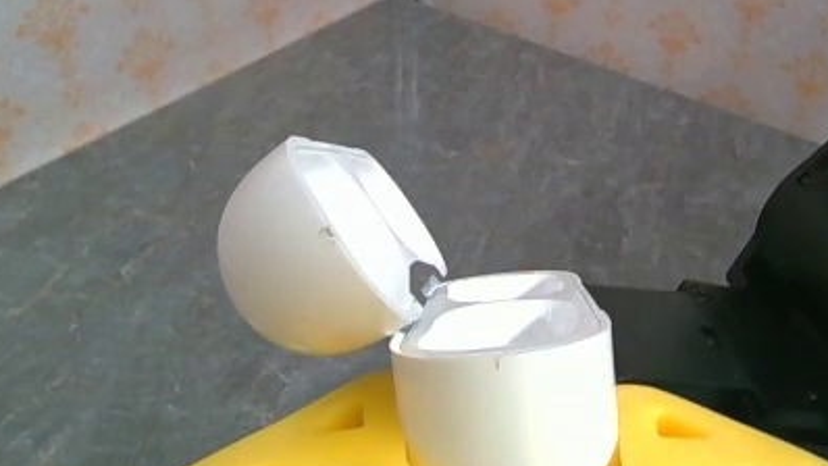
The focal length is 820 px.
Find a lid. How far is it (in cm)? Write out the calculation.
Position in the image: (321, 240)
Edge pixels: (258, 165), (382, 337)
Size in pixels = √((382 − 258)² + (337 − 165)²) = 212 px
Actual size ≈ 2.0 cm
Distance = focal length × actual size / size in pixels = 820 × 2.0 / 212 = 7.7 cm
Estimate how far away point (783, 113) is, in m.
0.809
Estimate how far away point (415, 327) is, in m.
0.076
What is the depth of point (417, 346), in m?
0.073
